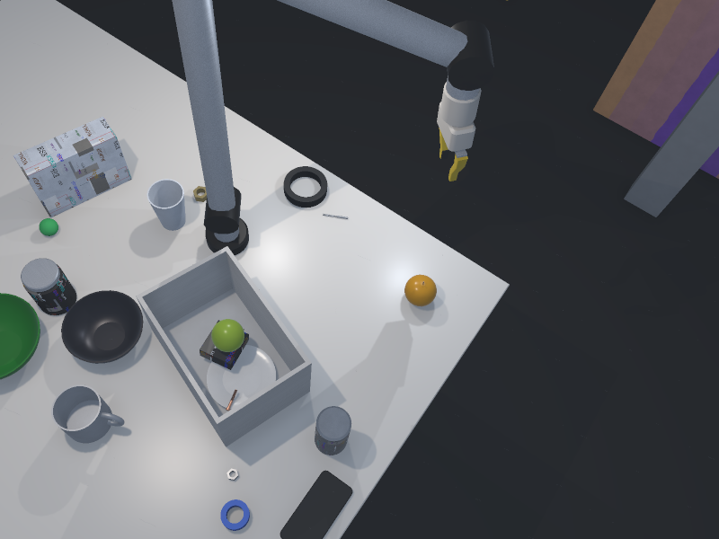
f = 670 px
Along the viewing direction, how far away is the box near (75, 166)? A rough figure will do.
1.5 m
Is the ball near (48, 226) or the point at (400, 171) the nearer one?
The ball near (48, 226)
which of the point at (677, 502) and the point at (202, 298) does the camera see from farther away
The point at (677, 502)
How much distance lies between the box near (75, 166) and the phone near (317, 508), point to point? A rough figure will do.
0.9 m
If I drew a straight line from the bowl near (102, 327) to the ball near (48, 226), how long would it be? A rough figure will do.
0.3 m
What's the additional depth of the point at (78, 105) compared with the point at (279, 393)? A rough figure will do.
0.4 m
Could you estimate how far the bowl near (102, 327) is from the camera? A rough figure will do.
1.4 m
